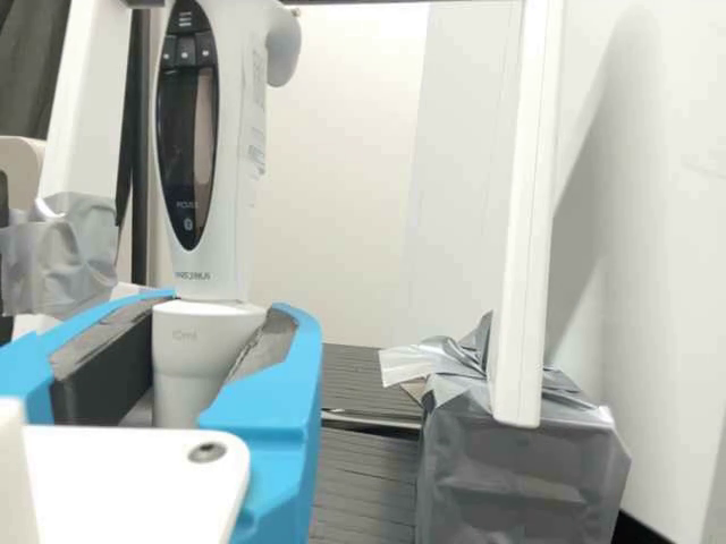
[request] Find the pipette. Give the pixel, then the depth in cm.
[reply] [212, 266], 12.2 centimeters
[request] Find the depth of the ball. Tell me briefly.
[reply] I can't spot any ball.
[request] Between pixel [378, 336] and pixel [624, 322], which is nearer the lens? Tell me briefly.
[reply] That would be pixel [624, 322].
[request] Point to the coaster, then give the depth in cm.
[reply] I can't find the coaster in this picture.
